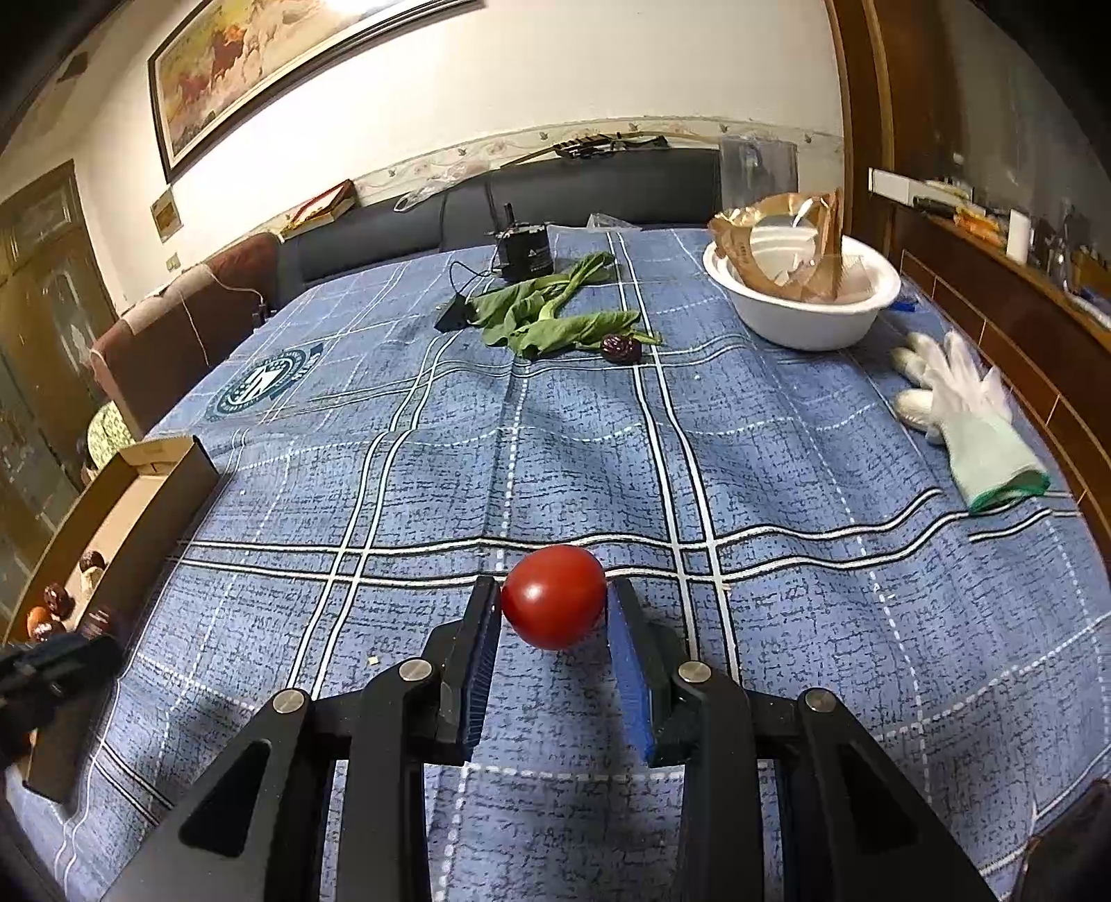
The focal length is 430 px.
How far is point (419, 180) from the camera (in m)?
1.244
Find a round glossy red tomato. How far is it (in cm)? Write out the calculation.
Location: (553, 596)
Edges: (513, 626), (599, 564)
Size in pixels = √((599 − 513)² + (626 − 564)²) = 106 px
Actual size ≈ 3.0 cm
Depth = focal length × actual size / size in pixels = 430 × 3.0 / 106 = 12.2 cm
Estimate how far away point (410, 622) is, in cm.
15.5
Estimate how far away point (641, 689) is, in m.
0.075
